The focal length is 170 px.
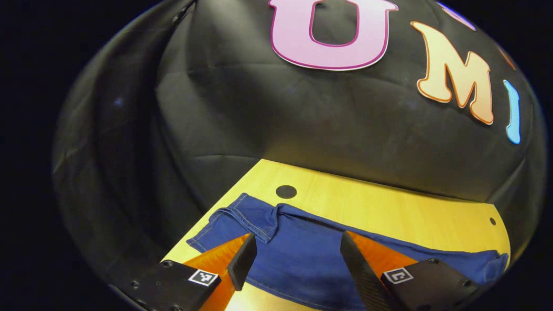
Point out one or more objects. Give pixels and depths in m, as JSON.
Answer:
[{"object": "yellow wooden table", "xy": [382, 202], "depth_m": 0.369}]

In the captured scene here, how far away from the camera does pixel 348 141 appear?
0.387 meters

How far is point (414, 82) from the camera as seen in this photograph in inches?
9.32

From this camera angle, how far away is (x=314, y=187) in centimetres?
44.2

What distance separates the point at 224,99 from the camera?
45.3 centimetres

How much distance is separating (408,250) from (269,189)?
0.381m

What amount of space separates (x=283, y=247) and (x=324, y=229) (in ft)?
0.312

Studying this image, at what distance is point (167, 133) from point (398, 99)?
76.8 centimetres

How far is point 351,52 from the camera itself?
260 mm

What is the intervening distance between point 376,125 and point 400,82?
13.4cm

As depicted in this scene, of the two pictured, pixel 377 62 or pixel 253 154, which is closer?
pixel 377 62

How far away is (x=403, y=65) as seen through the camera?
0.228 meters

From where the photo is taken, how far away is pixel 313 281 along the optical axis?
193mm

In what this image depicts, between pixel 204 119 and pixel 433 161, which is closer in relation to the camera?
pixel 433 161

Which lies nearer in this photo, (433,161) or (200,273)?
(200,273)

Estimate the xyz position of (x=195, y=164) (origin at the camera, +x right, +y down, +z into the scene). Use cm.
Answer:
(-31.9, 3.5, 60.6)

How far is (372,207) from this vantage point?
0.356 m

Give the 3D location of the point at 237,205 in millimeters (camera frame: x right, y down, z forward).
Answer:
(-91, 127, 359)
